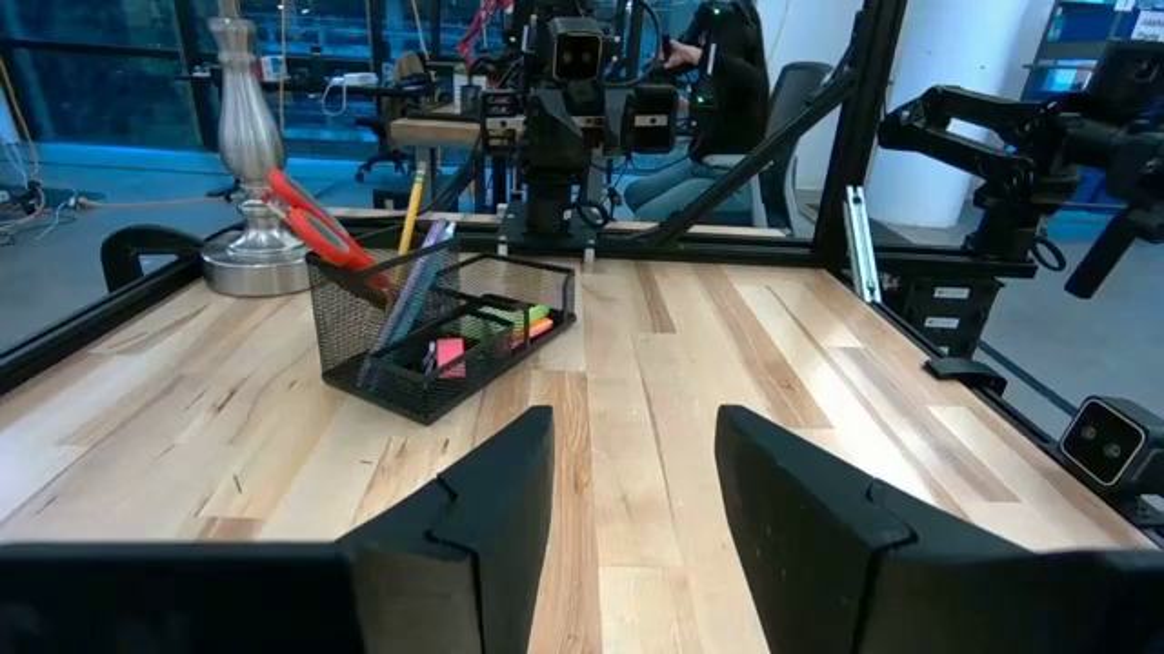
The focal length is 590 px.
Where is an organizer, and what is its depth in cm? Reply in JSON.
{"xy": [426, 280], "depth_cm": 44.2}
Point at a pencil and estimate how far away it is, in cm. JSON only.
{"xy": [410, 224], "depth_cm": 48.0}
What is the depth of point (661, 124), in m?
0.56
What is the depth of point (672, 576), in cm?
29.8
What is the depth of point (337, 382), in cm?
43.6
